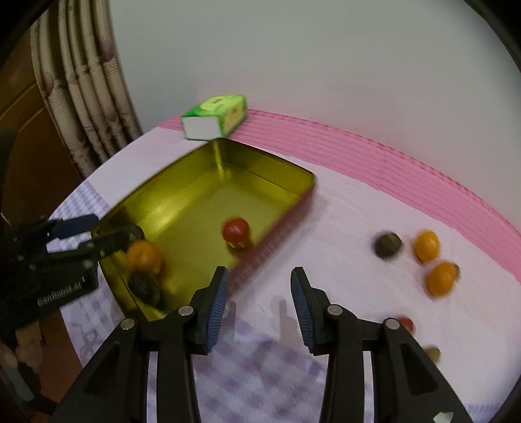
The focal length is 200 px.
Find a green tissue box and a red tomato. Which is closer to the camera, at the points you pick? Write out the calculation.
Green tissue box: pixel (215, 115), depth ~ 33.2 cm
Red tomato: pixel (235, 228), depth ~ 20.2 cm
Depths: 20.2 < 33.2
Closer to the camera: red tomato
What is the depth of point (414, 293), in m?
0.162
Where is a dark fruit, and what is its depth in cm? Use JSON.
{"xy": [387, 244], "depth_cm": 18.5}
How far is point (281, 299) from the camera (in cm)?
18.0
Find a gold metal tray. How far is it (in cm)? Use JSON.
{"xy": [267, 169], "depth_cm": 26.7}
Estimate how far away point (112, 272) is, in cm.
17.7
